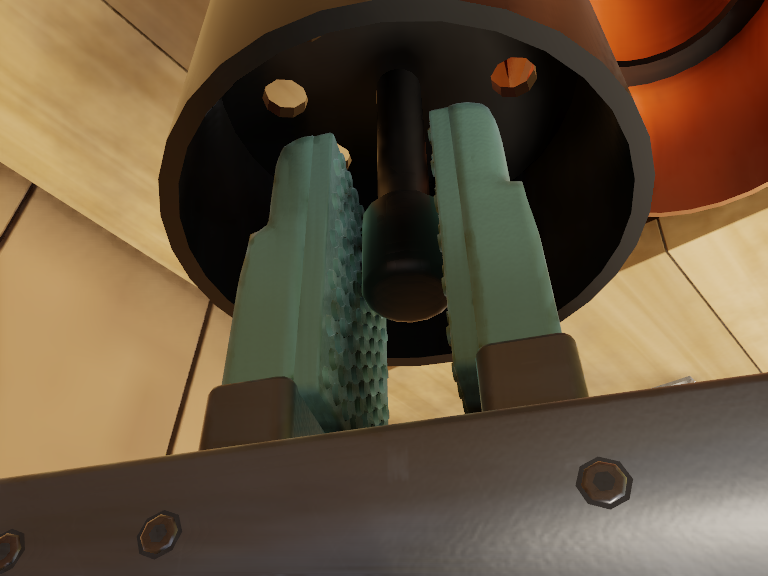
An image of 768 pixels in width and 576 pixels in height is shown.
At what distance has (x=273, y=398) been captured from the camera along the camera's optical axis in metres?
0.08

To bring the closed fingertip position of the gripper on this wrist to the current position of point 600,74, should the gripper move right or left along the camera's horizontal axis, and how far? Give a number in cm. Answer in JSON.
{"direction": "right", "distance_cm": 2.8}

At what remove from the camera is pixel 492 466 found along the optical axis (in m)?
0.06

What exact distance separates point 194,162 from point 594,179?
8.1cm

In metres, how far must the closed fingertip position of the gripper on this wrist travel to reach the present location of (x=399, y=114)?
0.02

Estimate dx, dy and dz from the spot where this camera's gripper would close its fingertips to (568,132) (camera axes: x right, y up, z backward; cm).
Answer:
(3.9, 1.9, -2.8)

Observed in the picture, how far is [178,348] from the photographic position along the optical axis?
49.3 centimetres

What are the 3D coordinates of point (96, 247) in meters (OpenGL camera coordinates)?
(-0.199, 0.028, -0.474)

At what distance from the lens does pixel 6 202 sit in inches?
17.11

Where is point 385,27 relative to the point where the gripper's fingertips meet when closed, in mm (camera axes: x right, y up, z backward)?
(-4, 38, -13)

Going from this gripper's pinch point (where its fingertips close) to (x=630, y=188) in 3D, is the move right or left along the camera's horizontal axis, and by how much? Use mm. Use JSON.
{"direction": "right", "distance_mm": 40}

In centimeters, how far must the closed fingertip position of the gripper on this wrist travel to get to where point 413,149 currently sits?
1.1

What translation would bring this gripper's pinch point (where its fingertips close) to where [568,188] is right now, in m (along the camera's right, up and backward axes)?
(0.038, 0.006, -0.023)

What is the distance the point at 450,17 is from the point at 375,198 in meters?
0.09

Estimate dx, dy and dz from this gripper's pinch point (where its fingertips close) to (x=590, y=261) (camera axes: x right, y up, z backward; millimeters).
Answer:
(38, -11, -8)

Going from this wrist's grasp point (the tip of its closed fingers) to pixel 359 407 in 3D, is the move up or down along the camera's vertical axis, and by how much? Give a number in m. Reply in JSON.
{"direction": "down", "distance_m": 0.034}

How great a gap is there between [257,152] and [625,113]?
92 mm

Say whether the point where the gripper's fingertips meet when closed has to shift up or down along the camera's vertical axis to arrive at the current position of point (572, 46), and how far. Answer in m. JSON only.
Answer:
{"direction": "up", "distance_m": 0.018}

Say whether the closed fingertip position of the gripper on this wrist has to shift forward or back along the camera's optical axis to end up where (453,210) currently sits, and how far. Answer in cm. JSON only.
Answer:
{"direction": "back", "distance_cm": 3.3}

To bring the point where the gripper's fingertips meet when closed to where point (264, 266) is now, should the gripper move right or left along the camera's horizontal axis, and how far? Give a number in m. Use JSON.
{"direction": "left", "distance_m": 0.021}
